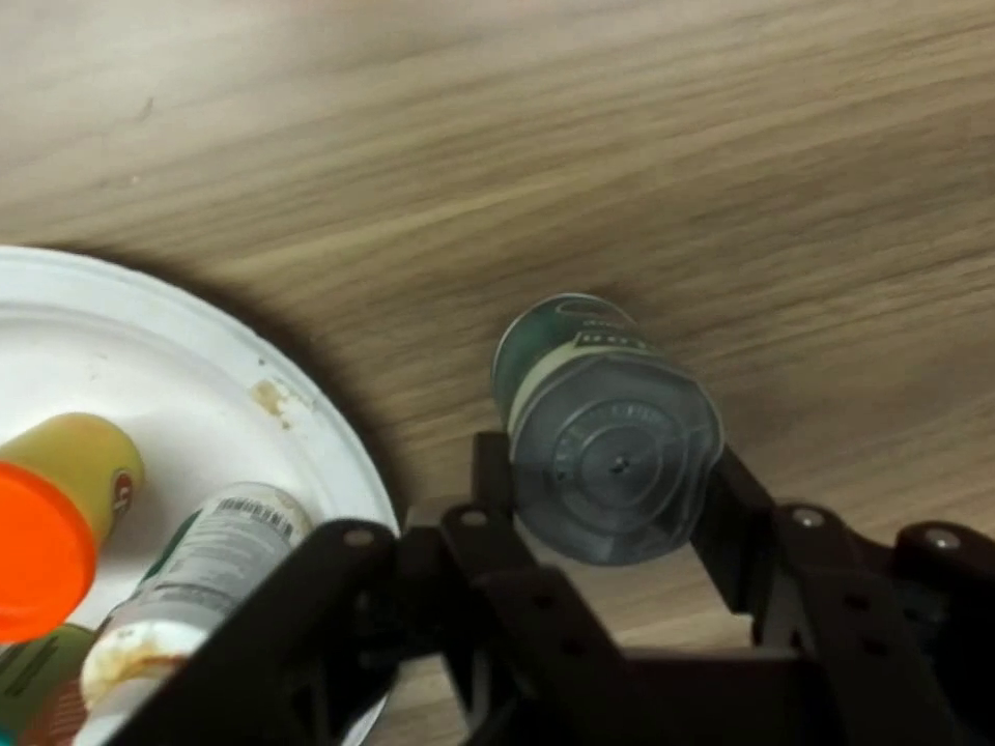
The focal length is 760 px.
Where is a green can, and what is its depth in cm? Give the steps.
Position in the image: (612, 436)
Edges: (508, 447), (714, 406)
Span in pixels = sqrt((714 - 508)^2 + (447 - 406)^2) = 210 px
True span: about 4.1 cm
Distance from the camera = focal length * true span / span in pixels = 760 * 4.1 / 210 = 14.8 cm
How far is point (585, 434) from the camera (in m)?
0.149
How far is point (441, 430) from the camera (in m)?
0.240
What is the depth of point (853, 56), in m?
0.204
